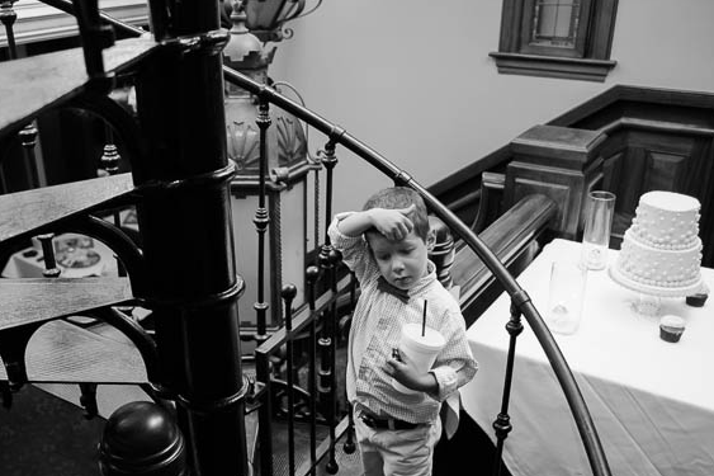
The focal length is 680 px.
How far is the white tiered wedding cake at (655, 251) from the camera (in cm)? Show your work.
Endpoints: (655, 190), (655, 297)
Physical span ≈ 29.8 cm
Apparent span = 297 - 190 = 107 px
Distance = focal length × physical span / apparent span = 680 × 29.8 / 107 = 189.4 cm
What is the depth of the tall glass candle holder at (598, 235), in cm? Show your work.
Endpoints: (602, 190), (592, 270)
Physical span ≈ 27.3 cm
Apparent span = √((602 - 592)² + (270 - 190)²) = 81 px
Distance = focal length × physical span / apparent span = 680 × 27.3 / 81 = 229.2 cm
